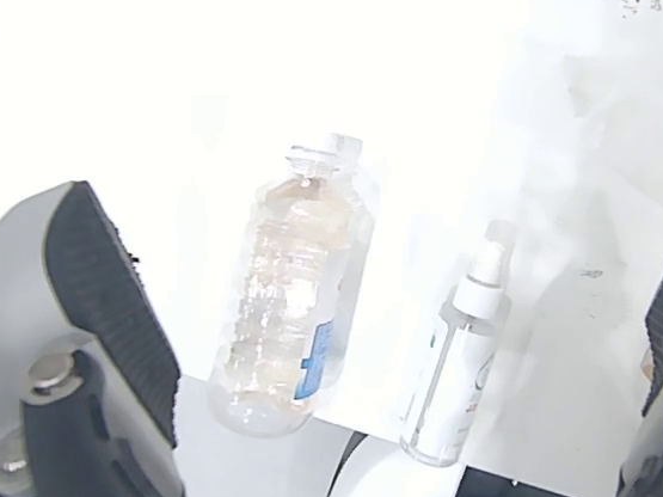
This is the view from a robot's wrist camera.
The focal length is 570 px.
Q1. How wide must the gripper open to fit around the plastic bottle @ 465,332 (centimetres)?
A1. 3.8 centimetres

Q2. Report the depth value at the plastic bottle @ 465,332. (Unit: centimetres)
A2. 33.1 centimetres

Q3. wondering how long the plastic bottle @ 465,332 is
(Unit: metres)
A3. 0.138 metres

